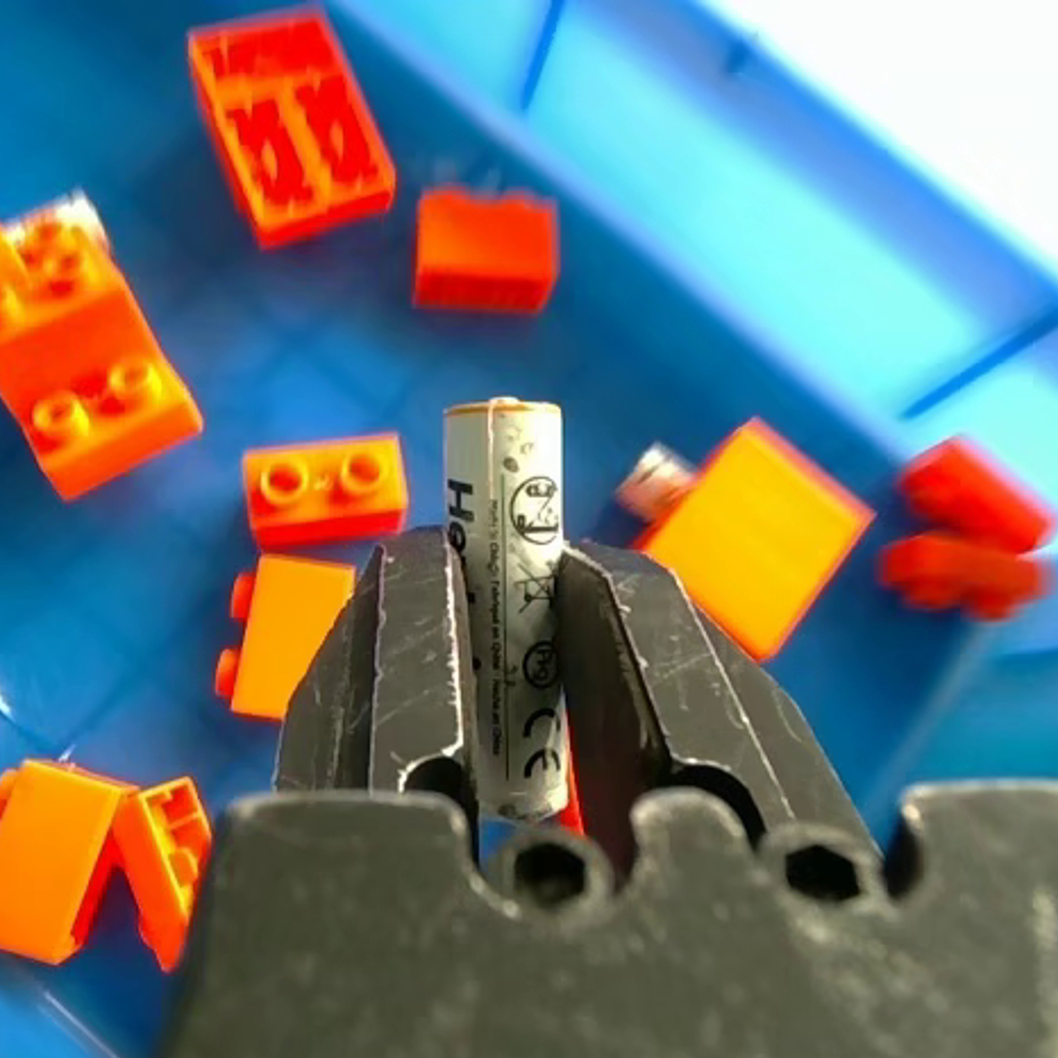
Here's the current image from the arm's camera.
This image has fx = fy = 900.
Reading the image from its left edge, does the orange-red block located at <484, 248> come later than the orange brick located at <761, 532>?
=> no
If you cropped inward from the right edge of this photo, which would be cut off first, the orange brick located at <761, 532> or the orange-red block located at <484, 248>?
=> the orange brick
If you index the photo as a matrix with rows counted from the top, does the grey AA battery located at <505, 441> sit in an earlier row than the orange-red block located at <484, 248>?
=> no
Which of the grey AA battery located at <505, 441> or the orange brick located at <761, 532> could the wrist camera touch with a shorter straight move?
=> the grey AA battery
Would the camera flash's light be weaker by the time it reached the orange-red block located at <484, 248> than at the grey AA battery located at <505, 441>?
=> yes
